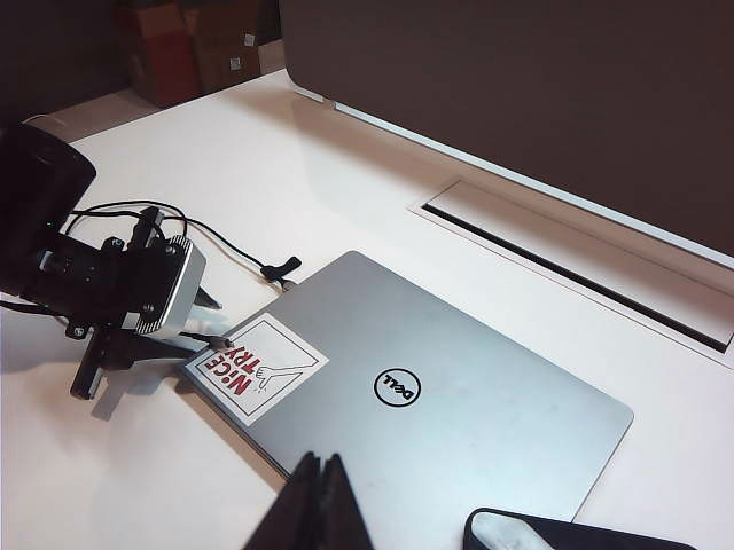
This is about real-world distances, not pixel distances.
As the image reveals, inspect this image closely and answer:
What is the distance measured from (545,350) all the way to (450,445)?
0.520 feet

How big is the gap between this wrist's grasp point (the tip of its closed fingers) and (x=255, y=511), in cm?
33.0

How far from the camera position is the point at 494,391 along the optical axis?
17.60 inches

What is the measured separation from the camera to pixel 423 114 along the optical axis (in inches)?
30.61

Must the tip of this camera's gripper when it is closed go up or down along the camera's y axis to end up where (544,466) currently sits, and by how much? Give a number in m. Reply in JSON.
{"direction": "down", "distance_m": 0.109}

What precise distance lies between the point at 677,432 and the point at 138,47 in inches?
111.63

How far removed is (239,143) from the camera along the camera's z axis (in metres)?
0.82

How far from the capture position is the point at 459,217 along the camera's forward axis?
678 millimetres

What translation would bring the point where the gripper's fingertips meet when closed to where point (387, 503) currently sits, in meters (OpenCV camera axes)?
(0.018, 0.127, 0.278)

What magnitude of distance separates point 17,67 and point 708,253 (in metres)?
3.04

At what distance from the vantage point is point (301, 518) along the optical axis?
81 mm

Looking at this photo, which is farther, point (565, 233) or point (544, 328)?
point (565, 233)

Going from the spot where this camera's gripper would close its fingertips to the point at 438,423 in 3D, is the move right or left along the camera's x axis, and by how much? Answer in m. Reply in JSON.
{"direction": "right", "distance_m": 0.061}

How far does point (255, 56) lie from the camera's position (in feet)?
9.55

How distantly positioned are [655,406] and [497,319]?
159mm

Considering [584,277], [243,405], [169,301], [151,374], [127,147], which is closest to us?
[169,301]

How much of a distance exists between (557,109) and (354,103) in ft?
1.18

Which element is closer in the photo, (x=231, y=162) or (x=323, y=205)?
(x=323, y=205)

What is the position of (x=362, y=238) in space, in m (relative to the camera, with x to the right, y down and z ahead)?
(-0.013, -0.042, 0.639)

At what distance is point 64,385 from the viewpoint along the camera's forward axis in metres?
0.47

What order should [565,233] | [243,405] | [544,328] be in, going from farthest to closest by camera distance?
[565,233] → [544,328] → [243,405]

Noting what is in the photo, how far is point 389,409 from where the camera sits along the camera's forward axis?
431 millimetres

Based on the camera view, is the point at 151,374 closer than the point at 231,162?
Yes

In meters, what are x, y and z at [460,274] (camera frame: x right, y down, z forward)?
(0.099, 0.001, 0.592)

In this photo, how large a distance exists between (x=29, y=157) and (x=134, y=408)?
0.22 meters

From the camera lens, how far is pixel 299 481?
8.8 cm

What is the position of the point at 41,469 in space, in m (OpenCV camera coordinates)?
(-0.258, 0.153, 0.407)
